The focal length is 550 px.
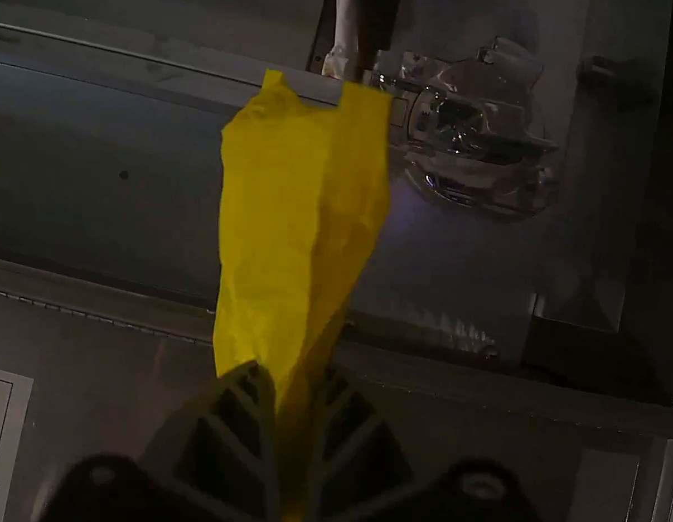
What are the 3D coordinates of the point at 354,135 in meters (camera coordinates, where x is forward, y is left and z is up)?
(0.120, -0.005, 0.028)

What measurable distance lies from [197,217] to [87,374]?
0.407 feet

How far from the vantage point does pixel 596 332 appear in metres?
0.266

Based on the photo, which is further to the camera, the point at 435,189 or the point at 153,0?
the point at 153,0

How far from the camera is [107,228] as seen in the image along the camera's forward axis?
1.052 feet

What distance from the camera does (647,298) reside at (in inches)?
10.56

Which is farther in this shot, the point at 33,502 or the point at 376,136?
the point at 33,502

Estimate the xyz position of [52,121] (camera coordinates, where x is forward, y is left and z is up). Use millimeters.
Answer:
(314, 175, 85)

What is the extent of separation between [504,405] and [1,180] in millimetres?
312

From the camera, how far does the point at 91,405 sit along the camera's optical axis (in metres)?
0.235

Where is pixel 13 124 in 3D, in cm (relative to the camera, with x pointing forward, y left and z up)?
(31.0, 20.1, 8.4)

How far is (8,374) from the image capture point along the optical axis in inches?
9.03

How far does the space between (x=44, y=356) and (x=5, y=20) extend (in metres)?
0.162

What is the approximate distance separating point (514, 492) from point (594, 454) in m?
0.233

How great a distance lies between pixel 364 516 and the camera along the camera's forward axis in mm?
76

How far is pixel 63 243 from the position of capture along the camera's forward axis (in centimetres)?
31.7

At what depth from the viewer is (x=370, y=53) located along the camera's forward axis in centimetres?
25.3

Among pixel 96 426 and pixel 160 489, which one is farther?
pixel 96 426

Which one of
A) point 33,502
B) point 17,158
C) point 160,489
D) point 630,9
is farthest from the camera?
point 17,158

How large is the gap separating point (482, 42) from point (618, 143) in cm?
8.5

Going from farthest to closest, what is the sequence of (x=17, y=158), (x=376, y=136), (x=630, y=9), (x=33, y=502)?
(x=17, y=158) > (x=630, y=9) > (x=33, y=502) > (x=376, y=136)

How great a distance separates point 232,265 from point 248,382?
2.9cm

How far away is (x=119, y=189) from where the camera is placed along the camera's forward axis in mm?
321
